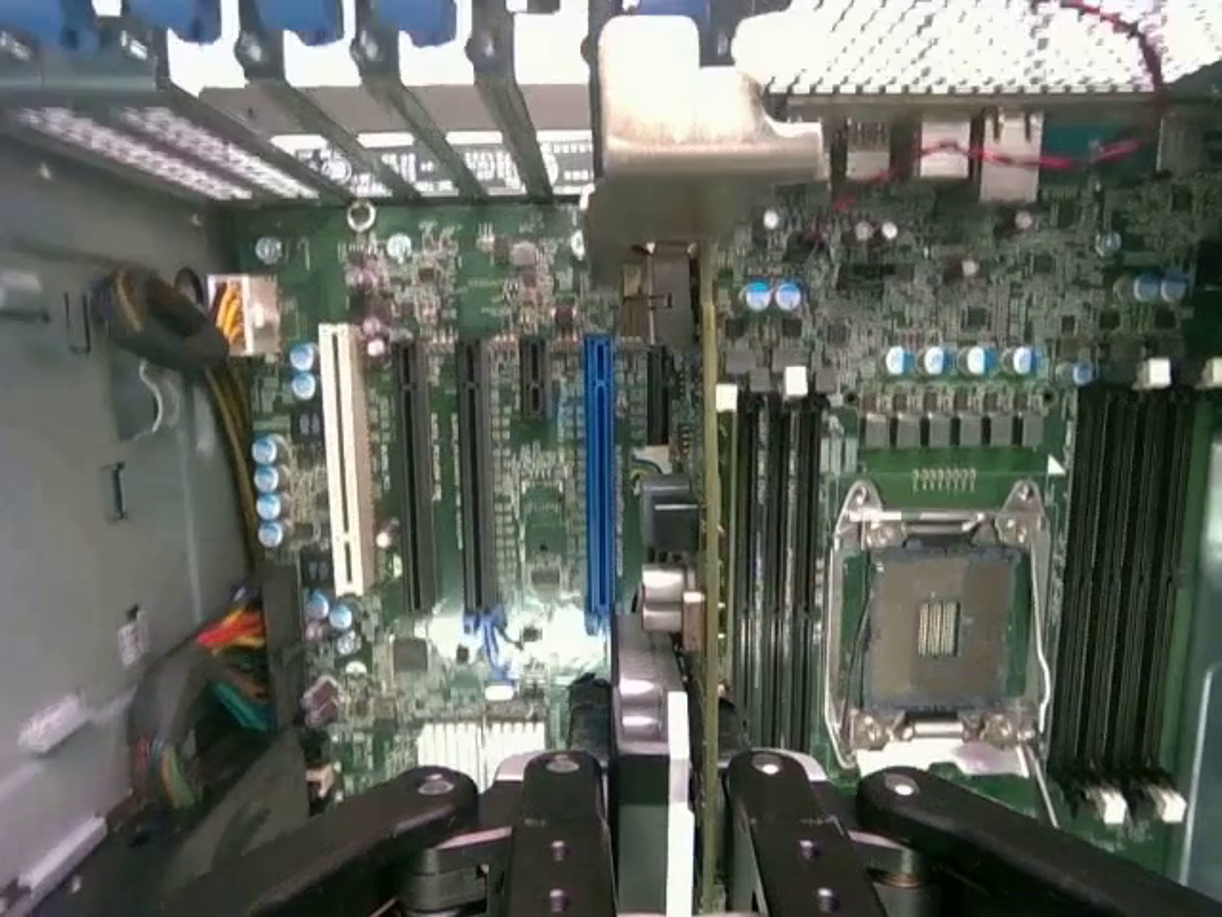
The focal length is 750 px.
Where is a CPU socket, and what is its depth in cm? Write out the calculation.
Location: (936, 660)
Edges: (827, 627), (1043, 627)
Size in pixels = 1043 - 827 = 216 px
Real size ≈ 7.5 cm
Depth = focal length * real size / size in pixels = 750 * 7.5 / 216 = 26.0 cm
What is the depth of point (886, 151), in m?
0.221
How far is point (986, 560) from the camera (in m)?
0.253
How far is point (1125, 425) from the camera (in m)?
0.245
